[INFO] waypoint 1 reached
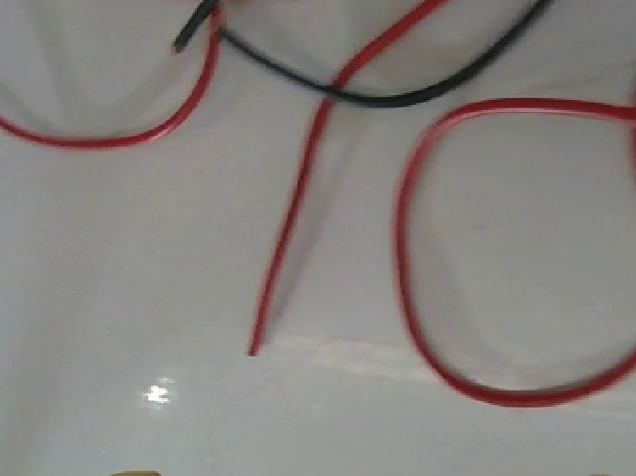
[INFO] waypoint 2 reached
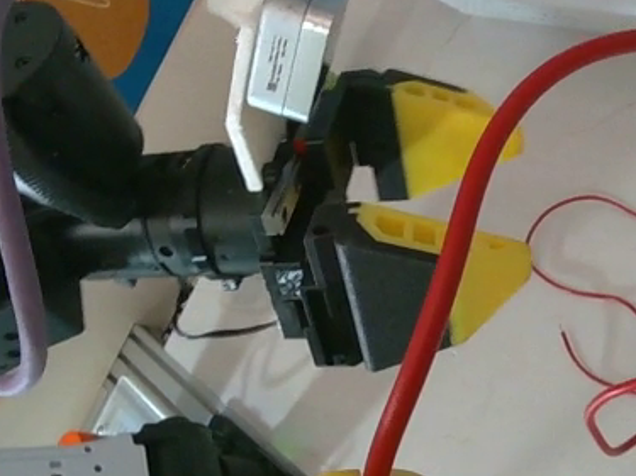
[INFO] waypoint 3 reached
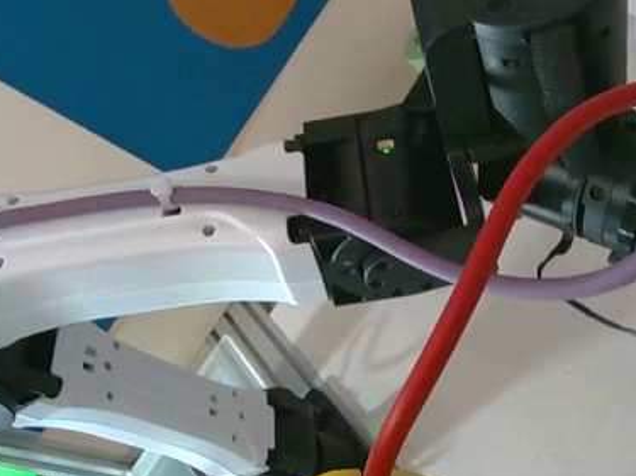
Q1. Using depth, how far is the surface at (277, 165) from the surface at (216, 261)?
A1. 49 mm.

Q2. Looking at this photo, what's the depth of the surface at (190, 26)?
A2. 707 mm.

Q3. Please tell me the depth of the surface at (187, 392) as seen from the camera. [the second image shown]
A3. 753 mm.

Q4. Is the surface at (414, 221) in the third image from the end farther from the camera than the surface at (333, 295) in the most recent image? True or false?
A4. False.

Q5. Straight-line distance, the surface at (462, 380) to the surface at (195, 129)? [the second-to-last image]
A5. 466 mm.

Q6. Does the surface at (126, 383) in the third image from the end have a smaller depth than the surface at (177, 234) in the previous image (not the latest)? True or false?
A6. True.

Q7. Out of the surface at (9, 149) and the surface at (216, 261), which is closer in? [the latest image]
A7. The surface at (216, 261).

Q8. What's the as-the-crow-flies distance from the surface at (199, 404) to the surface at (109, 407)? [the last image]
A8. 79 mm.

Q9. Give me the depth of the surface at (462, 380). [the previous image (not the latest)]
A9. 535 mm.

